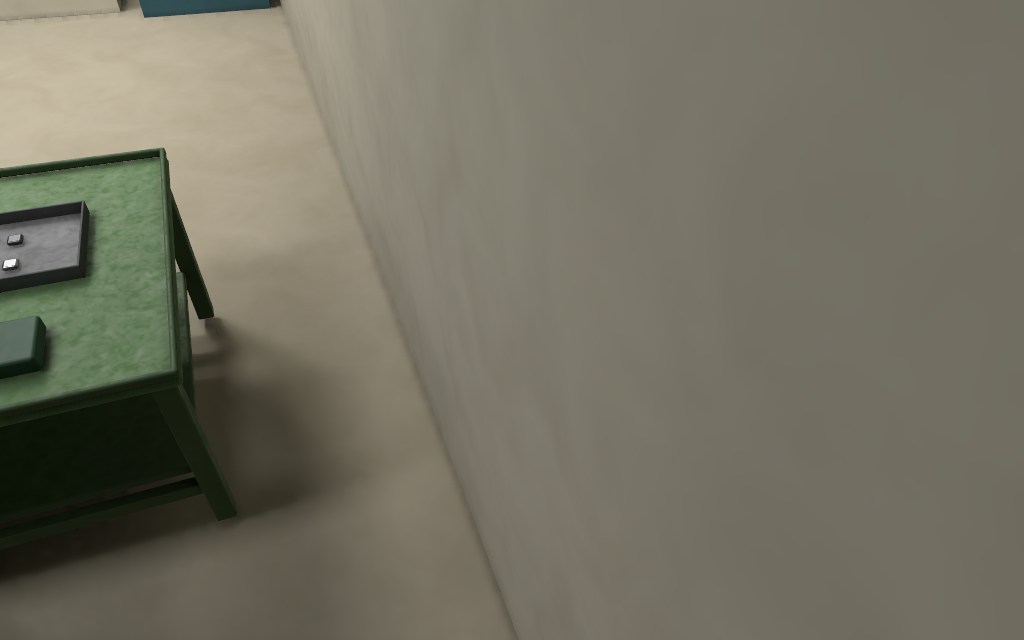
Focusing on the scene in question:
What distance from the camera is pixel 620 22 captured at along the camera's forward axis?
2.755ft

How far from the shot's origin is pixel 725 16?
25.99 inches

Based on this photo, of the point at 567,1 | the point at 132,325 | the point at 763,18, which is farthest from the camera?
the point at 132,325

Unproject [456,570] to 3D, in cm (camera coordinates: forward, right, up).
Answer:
(241.1, -20.1, -90.7)

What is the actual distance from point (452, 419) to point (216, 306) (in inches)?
58.52

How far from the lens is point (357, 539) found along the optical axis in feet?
8.097

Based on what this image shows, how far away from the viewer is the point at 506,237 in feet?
4.749

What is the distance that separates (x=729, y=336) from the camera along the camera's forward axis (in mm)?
769

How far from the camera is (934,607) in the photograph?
0.577 m

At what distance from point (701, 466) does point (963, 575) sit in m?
0.367

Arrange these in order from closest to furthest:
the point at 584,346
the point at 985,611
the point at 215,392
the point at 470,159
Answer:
the point at 985,611 < the point at 584,346 < the point at 470,159 < the point at 215,392

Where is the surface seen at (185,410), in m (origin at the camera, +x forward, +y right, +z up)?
(1.989, -0.975, -0.270)

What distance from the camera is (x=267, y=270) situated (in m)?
3.451

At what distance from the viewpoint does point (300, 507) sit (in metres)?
2.542

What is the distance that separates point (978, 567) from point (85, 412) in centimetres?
264.9

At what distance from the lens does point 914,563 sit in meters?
0.588

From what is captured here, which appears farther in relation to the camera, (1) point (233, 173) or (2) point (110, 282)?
(1) point (233, 173)

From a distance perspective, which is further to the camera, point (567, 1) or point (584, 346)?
point (584, 346)

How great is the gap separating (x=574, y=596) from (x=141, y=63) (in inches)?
201.09

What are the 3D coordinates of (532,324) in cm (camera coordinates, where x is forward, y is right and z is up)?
(141.2, 4.3, -1.0)

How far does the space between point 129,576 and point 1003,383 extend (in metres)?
2.637

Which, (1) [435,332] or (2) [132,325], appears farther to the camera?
(1) [435,332]

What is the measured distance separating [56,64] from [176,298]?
395.8 cm
